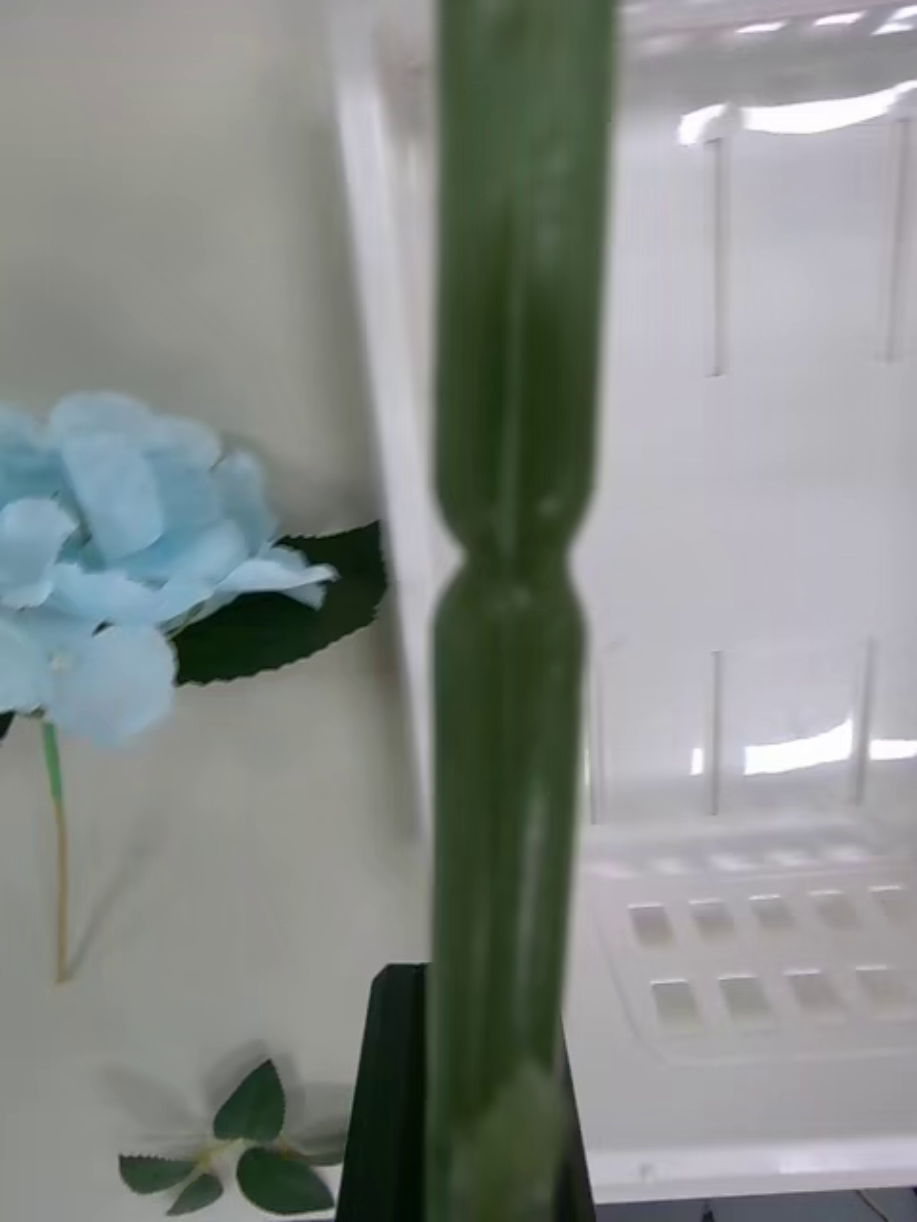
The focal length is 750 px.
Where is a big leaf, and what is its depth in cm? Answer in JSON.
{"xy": [272, 1180], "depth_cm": 38.7}
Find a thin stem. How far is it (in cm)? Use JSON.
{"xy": [52, 760], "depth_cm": 32.4}
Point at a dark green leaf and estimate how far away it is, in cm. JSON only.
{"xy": [258, 1104], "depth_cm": 36.8}
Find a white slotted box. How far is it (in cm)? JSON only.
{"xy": [744, 948], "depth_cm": 29.1}
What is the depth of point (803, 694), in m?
0.296
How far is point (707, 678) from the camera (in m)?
0.295
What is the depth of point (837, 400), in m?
0.264
